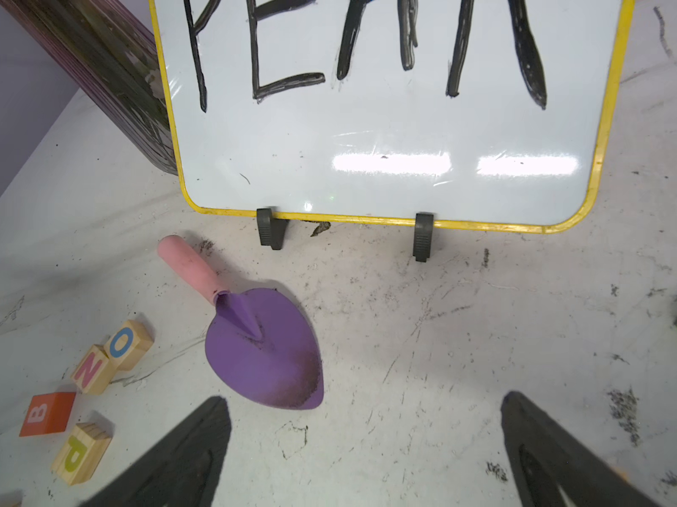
Prompt: by how far is the whiteboard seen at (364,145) above or below the gripper axis in the wrist cam image
[millimetres]
Response: 55 millimeters up.

Prompt: Left or right: which way must the jaws travel to line up with the purple trowel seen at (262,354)?
Response: Left.

Prompt: How much more must the gripper move forward for its fingers to be level with the whiteboard (millimetres)?
Response: 178 millimeters.

Prompt: Along the gripper's forward direction, how far do the fingertips have left to the purple trowel (millimetres)?
Response: 96 millimeters.

